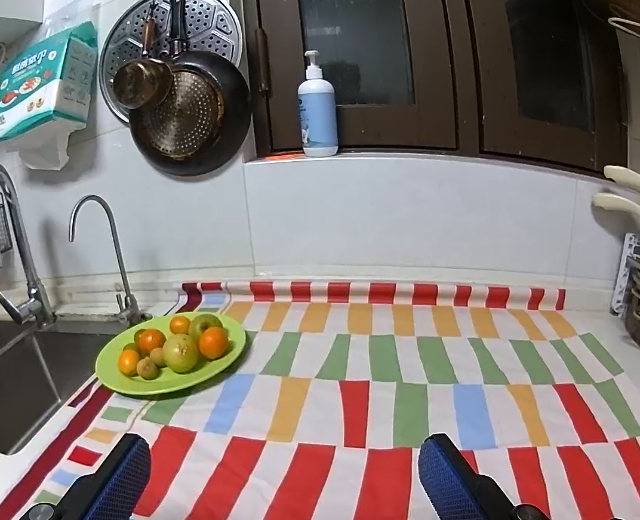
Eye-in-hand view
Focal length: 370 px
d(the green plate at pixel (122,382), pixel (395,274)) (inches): 18.4
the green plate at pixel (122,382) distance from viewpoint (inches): 15.7
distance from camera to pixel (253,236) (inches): 25.6
